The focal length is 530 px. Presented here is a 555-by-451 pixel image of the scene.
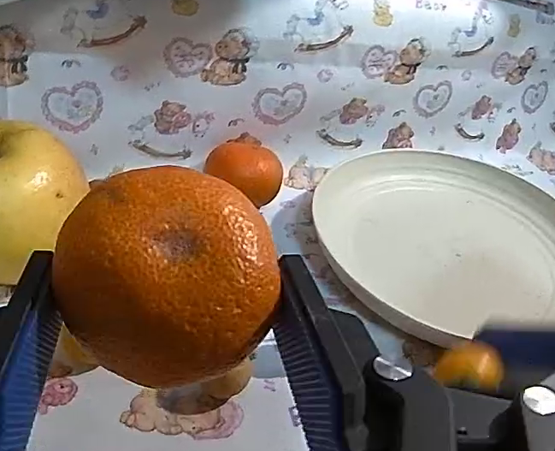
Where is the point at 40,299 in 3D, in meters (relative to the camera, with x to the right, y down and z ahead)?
(-0.046, 0.016, 0.097)

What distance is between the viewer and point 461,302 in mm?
282

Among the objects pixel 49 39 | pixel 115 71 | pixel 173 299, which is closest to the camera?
pixel 173 299

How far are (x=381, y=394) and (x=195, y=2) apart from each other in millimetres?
252

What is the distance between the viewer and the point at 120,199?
0.341ft

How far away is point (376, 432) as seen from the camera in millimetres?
80

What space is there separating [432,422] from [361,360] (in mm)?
20

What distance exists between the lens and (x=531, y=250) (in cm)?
33.1

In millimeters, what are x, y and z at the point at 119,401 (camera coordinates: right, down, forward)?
(-63, 77, 207)

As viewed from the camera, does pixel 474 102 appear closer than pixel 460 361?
No

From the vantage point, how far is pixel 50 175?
227mm

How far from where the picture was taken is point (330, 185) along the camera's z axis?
0.330 m

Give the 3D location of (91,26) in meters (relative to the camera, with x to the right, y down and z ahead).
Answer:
(-0.100, -0.108, 0.258)

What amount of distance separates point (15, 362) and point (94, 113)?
0.774 ft

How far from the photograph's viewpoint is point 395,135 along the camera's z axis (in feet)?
1.312

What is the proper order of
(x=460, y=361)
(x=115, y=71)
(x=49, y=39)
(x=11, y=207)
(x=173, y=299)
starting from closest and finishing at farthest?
(x=173, y=299), (x=460, y=361), (x=11, y=207), (x=49, y=39), (x=115, y=71)

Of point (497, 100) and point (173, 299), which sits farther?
point (497, 100)

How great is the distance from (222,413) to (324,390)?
0.138m

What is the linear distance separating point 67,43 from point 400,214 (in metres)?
0.236

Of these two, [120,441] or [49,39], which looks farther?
[49,39]

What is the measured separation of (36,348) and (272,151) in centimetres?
25.7

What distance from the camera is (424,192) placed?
370mm

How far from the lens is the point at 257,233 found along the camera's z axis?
11.2 centimetres
